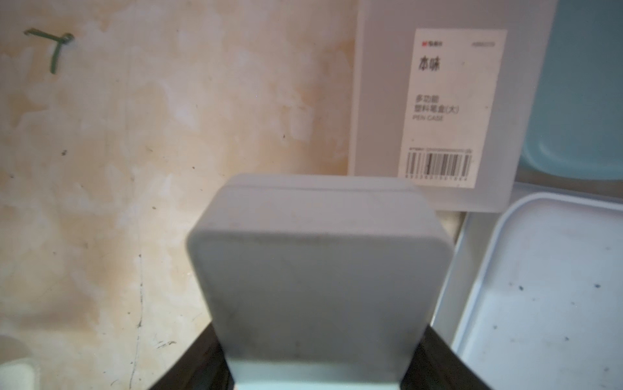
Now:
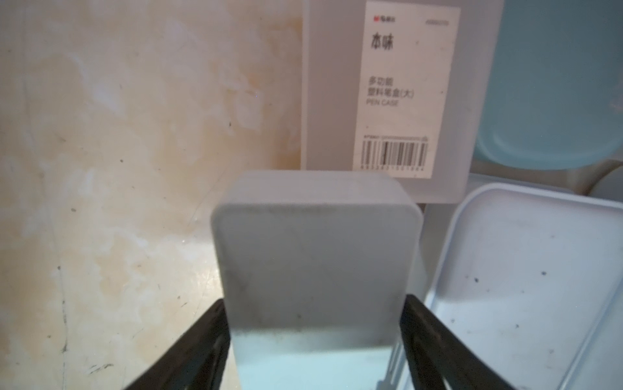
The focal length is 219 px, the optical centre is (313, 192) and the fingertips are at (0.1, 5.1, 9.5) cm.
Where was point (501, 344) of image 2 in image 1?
[548, 356]
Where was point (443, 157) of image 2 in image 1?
[488, 167]
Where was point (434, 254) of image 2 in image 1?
[479, 253]
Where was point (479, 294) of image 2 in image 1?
[524, 302]
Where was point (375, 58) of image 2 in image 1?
[423, 79]
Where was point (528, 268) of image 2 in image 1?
[579, 279]
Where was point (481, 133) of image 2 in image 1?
[527, 144]
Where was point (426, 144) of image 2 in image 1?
[470, 156]
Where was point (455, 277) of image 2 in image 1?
[498, 283]
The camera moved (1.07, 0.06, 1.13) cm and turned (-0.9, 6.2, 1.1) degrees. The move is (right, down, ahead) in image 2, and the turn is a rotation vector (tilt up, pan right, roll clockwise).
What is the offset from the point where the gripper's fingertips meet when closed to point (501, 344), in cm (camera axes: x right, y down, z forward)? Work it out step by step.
Same point in image 1: (548, 356)
Lens distortion: small
Without the rotation = (548, 356) rotated by (0.9, -6.2, -1.1) degrees = (503, 331)
Disparity in y = 331 - 344 = -13 px
Pixels from centre = 331 - 192 = 139 px
Depth = (focal length * move down - pixels from centre * move ahead) / disparity = (219 * 0.06 - 139 * 1.13) / (-13) = (13.14 - 157.07) / (-13) = -143.93 / (-13) = 11.1 cm
Right of the camera: about 9.6 cm
Down from the camera: about 7.2 cm
From the fingertips = (right, down, depth) - fingertips = (9.6, 7.2, 11.1) - (0.1, 5.1, 9.5) = (9.5, 2.1, 1.6) cm
Between the fingers? no
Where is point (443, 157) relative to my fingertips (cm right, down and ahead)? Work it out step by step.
Same point in image 1: (488, 167)
Lens distortion: small
Without the rotation = (488, 167) rotated by (0.9, -6.2, -1.1) degrees = (452, 163)
Disparity in x = 452 - 443 = 9 px, too small to triangulate
Estimated depth: about 8.7 cm
Right of the camera = (x - centre x) * depth / focal length = (443 - 313) * 8.7 / 219 = 5.2 cm
Down from the camera = (y - centre y) * depth / focal length = (157 - 192) * 8.7 / 219 = -1.4 cm
From the fingertips = (right, down, depth) - fingertips = (5.2, -1.4, 8.7) - (0.1, 5.1, 9.5) = (5.1, -6.5, -0.8) cm
Between the fingers? no
